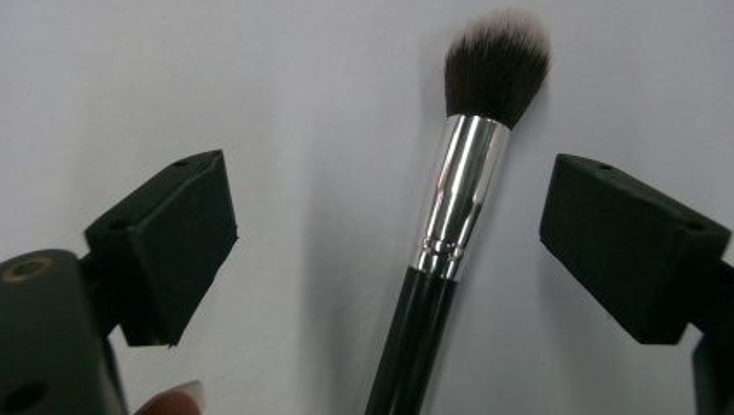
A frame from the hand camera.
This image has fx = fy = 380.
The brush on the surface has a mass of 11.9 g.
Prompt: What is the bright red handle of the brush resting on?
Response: The handle is black, not red; it rests on a white surface.

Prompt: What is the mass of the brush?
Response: The brush has a mass of 11.9 g.

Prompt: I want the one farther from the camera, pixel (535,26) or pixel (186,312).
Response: pixel (535,26)

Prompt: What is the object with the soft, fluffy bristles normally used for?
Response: It is normally used for applying powder or other makeup to the face.

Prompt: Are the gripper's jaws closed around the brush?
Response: No, the jaws are open and apart from the brush.

